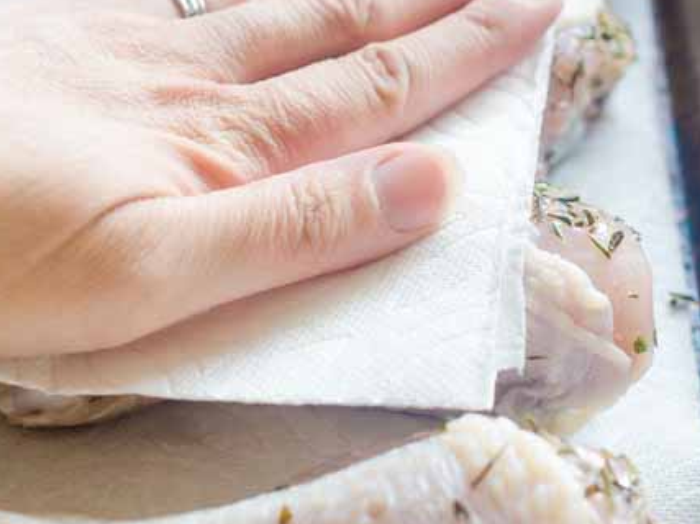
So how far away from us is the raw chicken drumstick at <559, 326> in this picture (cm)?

43.4 centimeters

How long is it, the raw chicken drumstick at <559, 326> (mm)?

130 millimeters

